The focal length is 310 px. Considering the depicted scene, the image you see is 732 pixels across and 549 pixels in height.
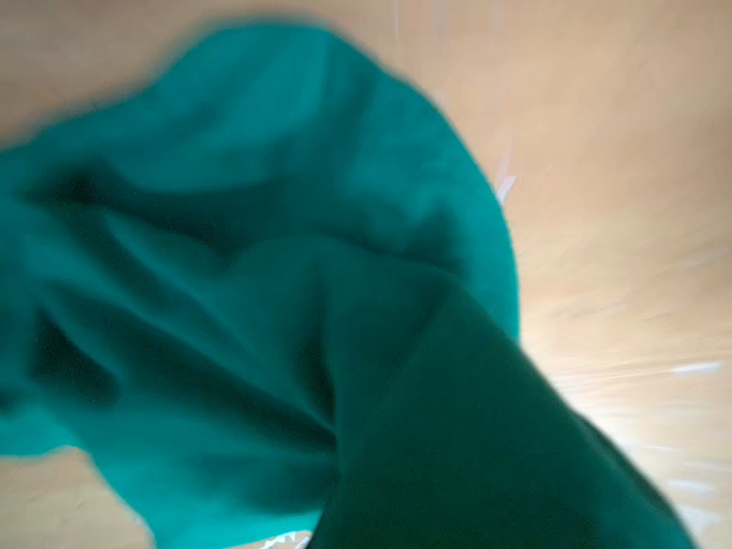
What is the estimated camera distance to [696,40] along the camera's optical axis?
0.534ft

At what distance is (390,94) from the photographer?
16.1 centimetres

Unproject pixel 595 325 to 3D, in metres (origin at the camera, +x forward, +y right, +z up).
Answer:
(0.167, 0.130, -0.027)

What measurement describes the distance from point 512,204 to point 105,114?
0.21 m

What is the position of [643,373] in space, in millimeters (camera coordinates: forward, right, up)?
(168, 159, -53)

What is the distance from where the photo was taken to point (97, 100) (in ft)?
0.52

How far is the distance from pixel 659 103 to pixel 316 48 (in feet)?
0.63

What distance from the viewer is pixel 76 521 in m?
0.17

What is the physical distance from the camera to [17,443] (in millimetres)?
162

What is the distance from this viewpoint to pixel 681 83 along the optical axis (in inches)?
6.44

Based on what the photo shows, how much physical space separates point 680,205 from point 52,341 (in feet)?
1.11

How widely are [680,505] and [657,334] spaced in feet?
0.32

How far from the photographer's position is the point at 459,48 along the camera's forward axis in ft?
0.53

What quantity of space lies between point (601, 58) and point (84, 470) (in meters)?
0.34

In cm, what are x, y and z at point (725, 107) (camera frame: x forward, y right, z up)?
(16.4, 20.5, 8.9)

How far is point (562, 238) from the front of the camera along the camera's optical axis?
0.17 metres

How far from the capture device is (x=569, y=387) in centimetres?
16.7

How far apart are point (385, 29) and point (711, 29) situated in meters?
0.18
